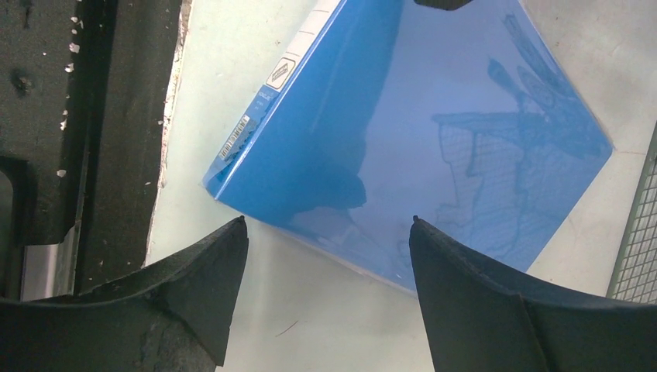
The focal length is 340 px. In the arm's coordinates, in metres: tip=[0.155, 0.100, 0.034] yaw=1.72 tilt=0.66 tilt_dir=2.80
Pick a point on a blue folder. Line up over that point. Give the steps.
Blue folder: at (425, 120)
Where the gripper would land: (319, 214)
Offset right in the picture: about 0.060 m
Offset up in the picture: about 0.042 m
Picture right, in the arm's axes = (cos(yaw), sin(yaw)) = (cos(1.72), sin(1.72)) = (-0.149, 0.989)
Picture up, in the arm's axes = (-sin(yaw), cos(yaw)) = (-0.989, -0.149)
Move = offset right * picture right + offset up * picture up = 0.060 * (-0.149, 0.989) + 0.042 * (-0.989, -0.149) = (-0.050, 0.053) m
New position = tip + move = (0.155, 0.100) + (-0.050, 0.053) = (0.105, 0.153) m
Length of the move = sqrt((-0.050)^2 + 0.053^2) = 0.073 m
Lined up already (within 0.02 m)? 0.073 >= 0.02, so no
